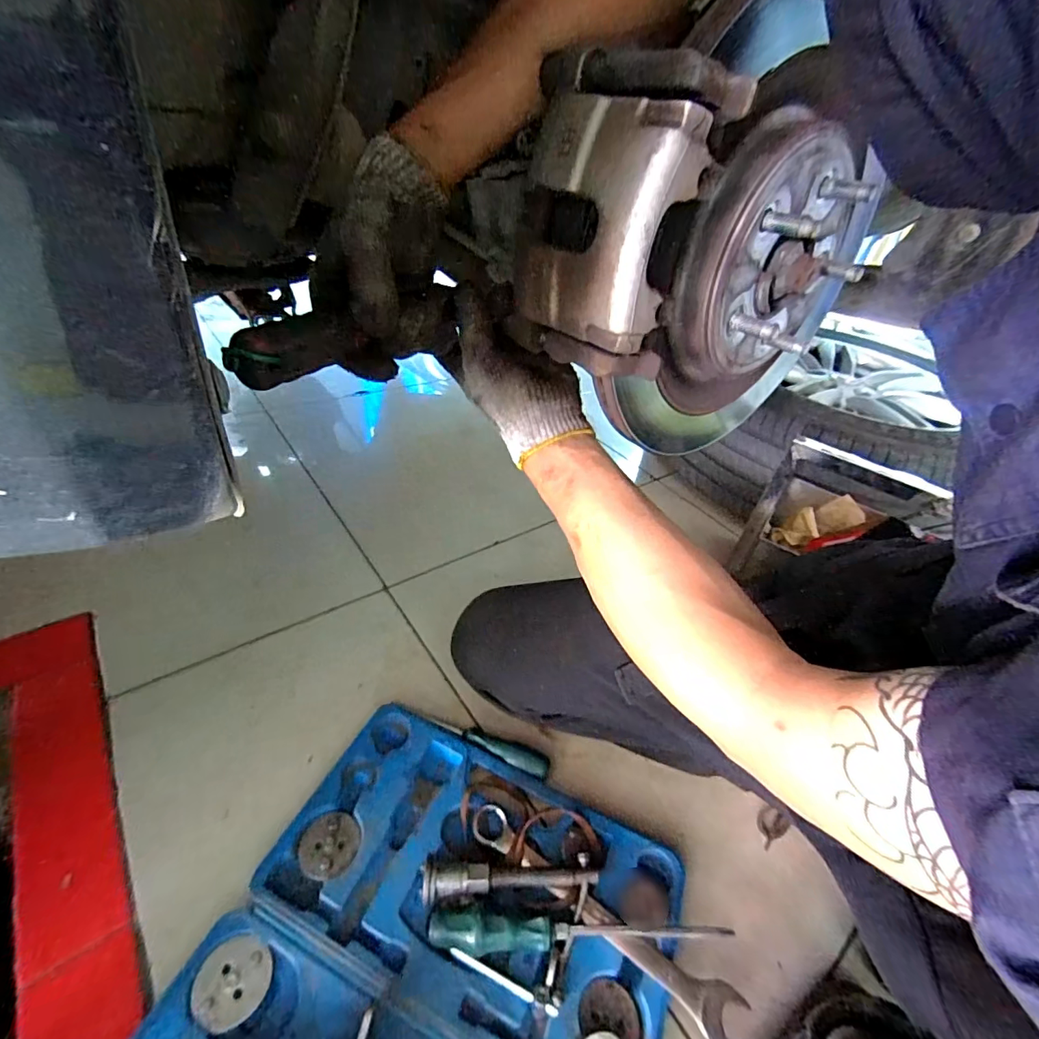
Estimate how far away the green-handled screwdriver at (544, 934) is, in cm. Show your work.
Edge pixels: (435, 910), (730, 936)
Actual size parallel to the image plane ≈ 24.1 cm
Size in pixels = sqrt((730 - 435)^2 + (936 - 910)^2) = 296 px
Focal length ≈ 490 px
Depth = focal length * actual size / size in pixels = 490 * 24.1 / 296 = 39.9 cm
